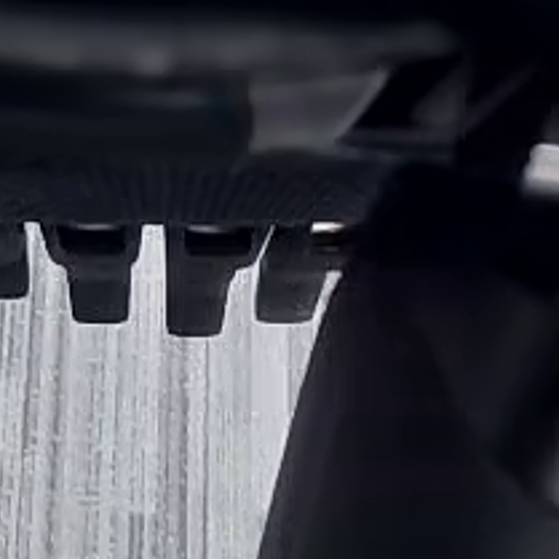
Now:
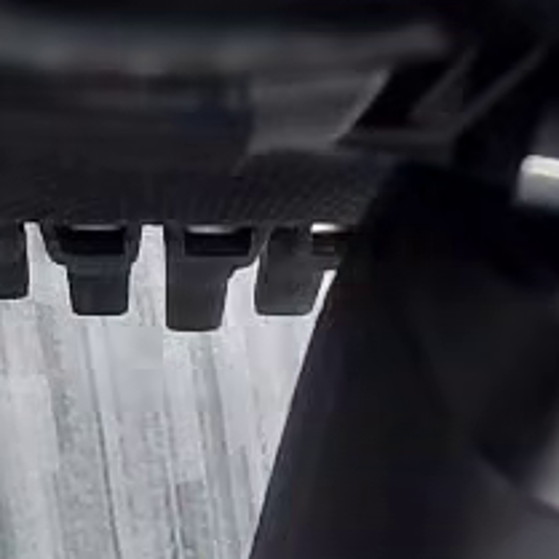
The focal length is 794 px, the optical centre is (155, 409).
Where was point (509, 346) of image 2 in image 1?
on the gripper
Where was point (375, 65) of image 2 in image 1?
on the gripper
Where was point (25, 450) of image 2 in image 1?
out of view
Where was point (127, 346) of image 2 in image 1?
out of view
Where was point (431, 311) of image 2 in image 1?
on the gripper
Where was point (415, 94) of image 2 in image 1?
on the gripper
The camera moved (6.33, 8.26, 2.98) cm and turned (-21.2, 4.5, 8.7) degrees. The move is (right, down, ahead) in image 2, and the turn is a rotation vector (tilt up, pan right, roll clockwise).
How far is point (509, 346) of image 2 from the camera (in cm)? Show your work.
Same point in image 1: it moves with the camera, so can't triangulate
Estimated depth ≈ 4.2 cm
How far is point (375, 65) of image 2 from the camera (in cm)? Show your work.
Same point in image 1: it moves with the camera, so can't triangulate
Estimated depth ≈ 4.5 cm
